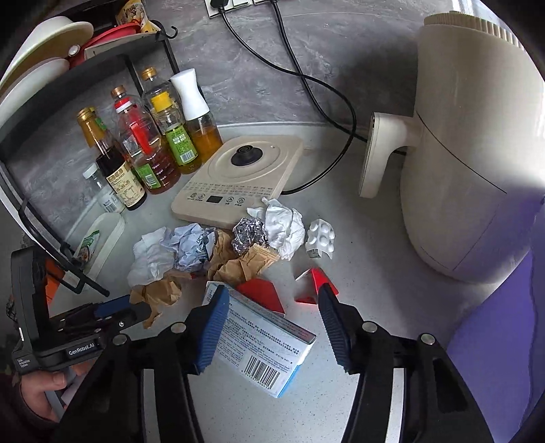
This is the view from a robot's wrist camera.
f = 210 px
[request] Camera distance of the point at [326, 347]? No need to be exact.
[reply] About 7 inches
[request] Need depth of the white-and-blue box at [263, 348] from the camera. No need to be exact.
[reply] About 6 inches
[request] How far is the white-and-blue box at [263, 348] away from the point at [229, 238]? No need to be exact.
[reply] About 5 inches
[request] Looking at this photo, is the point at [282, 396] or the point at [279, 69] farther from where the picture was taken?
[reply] The point at [279, 69]
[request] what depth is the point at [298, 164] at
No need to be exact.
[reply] About 14 inches
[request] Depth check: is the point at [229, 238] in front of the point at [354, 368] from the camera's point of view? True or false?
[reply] False
